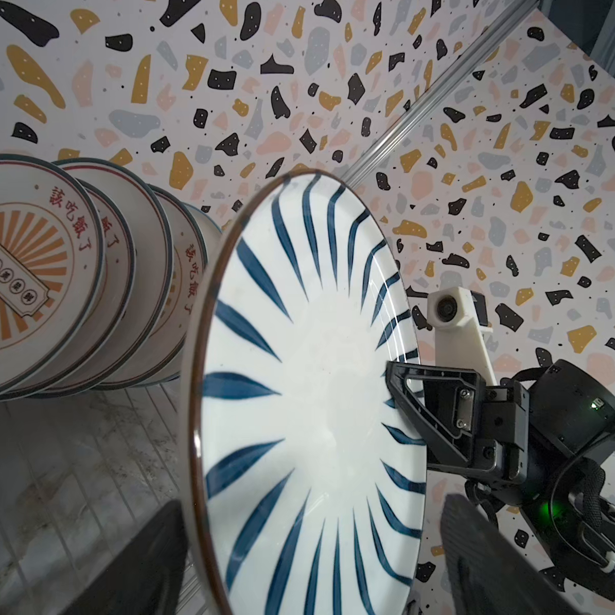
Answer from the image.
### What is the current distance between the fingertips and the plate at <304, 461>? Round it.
about 2 inches

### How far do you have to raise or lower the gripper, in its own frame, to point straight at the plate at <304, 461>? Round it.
down 1 inch

